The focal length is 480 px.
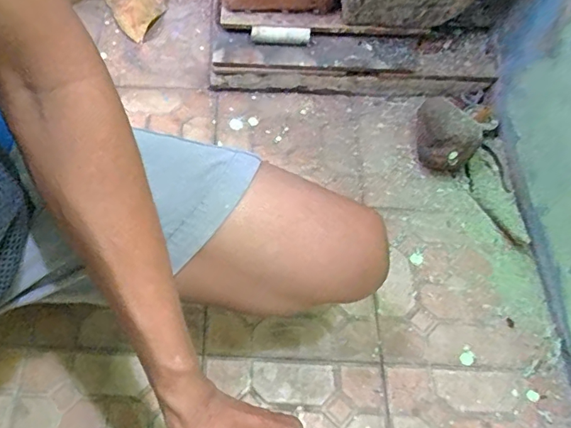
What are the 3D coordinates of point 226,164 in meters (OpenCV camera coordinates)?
(-0.049, -0.039, 0.384)

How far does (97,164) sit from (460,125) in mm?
508

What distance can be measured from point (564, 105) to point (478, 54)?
19.0 cm

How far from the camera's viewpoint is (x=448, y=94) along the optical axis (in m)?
0.738

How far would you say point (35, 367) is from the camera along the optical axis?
0.495m

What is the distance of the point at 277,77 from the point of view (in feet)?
2.289

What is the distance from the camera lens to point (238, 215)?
1.204 feet

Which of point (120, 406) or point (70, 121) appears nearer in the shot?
point (70, 121)

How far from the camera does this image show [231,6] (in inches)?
27.61

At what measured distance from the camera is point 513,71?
70.4 centimetres

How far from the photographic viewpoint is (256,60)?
696mm

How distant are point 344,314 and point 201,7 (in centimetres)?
57.1

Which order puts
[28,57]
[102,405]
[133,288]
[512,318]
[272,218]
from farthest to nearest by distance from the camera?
[512,318] → [102,405] → [272,218] → [133,288] → [28,57]

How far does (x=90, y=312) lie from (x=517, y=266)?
20.40 inches

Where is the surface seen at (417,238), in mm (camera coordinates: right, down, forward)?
(161, 32, 640)

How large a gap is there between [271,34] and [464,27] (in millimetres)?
291

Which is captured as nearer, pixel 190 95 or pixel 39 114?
pixel 39 114

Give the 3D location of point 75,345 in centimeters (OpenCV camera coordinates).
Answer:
(-24.1, 15.1, 51.2)

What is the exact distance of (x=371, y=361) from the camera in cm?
55.3

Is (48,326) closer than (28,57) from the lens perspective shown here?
No

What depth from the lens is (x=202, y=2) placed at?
81.9 centimetres

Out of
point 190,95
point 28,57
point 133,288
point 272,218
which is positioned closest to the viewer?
point 28,57
